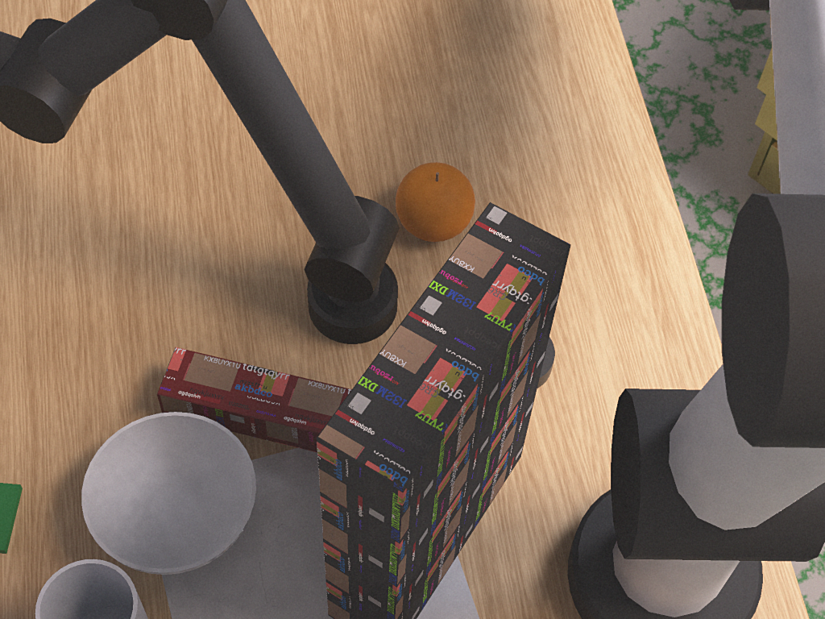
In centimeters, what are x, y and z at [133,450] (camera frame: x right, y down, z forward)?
(-21.8, 11.1, 108.3)

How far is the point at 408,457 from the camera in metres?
0.771

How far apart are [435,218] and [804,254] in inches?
25.10

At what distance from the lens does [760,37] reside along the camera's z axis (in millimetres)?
2519

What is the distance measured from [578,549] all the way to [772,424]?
494 mm

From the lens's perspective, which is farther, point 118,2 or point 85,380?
point 85,380

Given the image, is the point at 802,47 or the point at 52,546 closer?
the point at 802,47

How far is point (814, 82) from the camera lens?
71.8 centimetres

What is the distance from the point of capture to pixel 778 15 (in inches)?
32.66

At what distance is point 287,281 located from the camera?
119.5 centimetres

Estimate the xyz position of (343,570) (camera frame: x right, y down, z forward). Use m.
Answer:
(-0.047, 0.176, 0.936)

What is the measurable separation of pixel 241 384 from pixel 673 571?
1.213ft

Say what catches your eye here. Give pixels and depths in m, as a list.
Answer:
- box (250,398): 1.094 m

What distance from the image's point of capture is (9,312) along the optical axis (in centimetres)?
117.1

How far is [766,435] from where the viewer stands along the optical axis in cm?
57.5

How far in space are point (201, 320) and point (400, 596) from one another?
0.350 m

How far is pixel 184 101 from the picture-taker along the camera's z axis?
1292 millimetres
